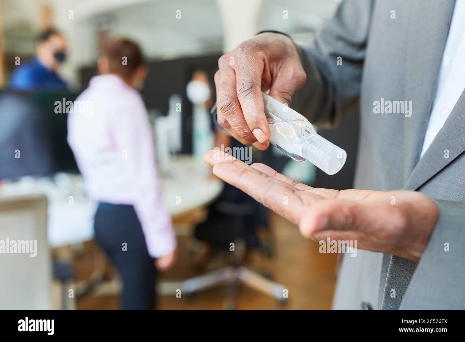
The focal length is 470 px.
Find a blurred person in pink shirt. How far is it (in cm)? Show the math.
Location: (123, 172)
Edge pixels: (107, 46), (144, 308)
Span in the image = √((144 − 107)² + (308 − 46)²) = 265 px
True span ≈ 120.5 cm
Depth = focal length × true span / span in the image = 470 × 120.5 / 265 = 213.7 cm
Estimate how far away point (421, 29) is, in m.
1.059
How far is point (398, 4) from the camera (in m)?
1.132
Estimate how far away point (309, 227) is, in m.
0.745
